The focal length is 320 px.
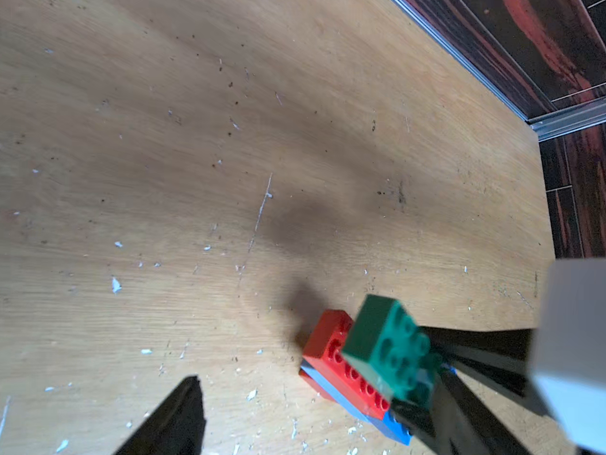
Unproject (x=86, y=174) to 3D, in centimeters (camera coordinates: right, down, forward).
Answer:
(-12.0, -2.8, 18.1)

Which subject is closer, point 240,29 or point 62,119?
point 62,119

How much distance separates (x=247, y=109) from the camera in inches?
9.80

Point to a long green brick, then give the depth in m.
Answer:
[385, 344], 0.154 m

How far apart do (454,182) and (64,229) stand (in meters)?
0.43

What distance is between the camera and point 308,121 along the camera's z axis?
28.5 centimetres

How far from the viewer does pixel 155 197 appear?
0.659ft

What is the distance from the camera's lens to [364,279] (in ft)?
0.99

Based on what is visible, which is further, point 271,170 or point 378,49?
point 378,49

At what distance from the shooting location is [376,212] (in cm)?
32.4

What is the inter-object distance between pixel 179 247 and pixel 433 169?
1.071ft

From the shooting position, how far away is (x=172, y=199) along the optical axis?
0.21 m

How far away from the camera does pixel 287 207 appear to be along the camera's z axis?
0.26m

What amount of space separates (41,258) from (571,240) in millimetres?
839

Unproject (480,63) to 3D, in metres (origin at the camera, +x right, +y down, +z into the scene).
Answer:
(0.313, -0.271, 0.545)

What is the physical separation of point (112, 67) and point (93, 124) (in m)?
0.04

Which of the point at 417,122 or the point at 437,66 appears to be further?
the point at 437,66

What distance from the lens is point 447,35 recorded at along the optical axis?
48.8 centimetres
